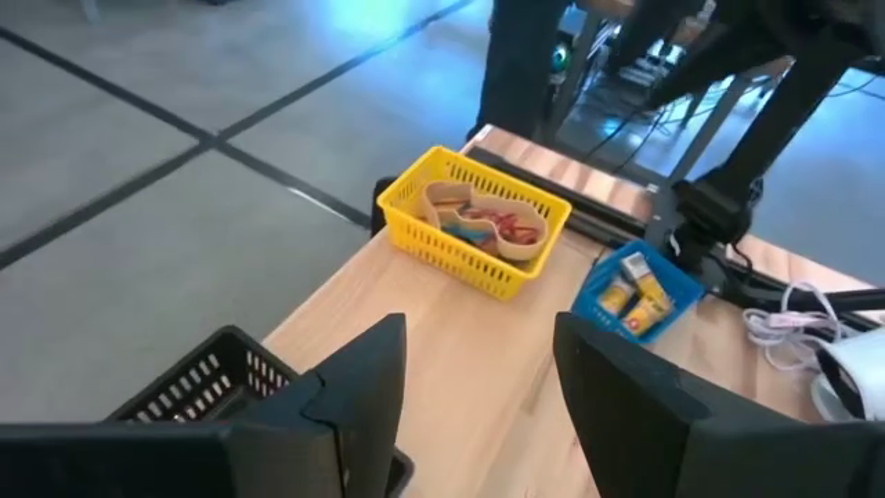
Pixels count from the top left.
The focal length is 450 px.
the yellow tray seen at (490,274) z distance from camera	389 millimetres
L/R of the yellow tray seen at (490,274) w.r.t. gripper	right
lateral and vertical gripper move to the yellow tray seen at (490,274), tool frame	right by 28 millimetres; down by 95 millimetres
